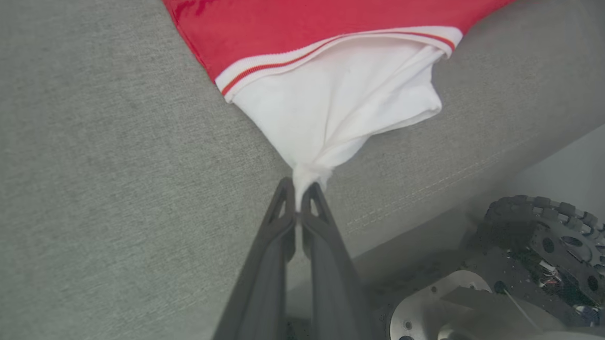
The camera's distance to point (97, 309) comes out to 14.8 cm.
Point (174, 231) appears at a camera distance of 15.5 cm.
Measured from the camera, point (262, 199) is 16.4 cm away.
Looking through the camera, point (91, 108) is about 15.9 cm away.
Measured from the camera, point (580, 113) is 21.8 cm away.
The scene depth at point (144, 133) is 16.1 cm.
The real-world distance between point (207, 44) and point (144, 133) is approximately 7.2 cm.
